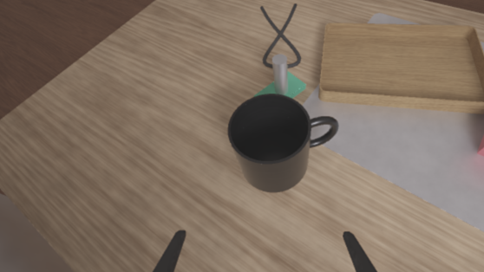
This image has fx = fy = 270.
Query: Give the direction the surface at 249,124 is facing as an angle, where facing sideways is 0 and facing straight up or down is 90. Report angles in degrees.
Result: approximately 0°
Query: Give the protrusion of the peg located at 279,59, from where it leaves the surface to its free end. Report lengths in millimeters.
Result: approximately 61 millimetres
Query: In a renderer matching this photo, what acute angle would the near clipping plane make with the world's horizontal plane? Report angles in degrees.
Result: approximately 33°
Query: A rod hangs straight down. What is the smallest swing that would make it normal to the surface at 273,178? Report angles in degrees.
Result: approximately 90°
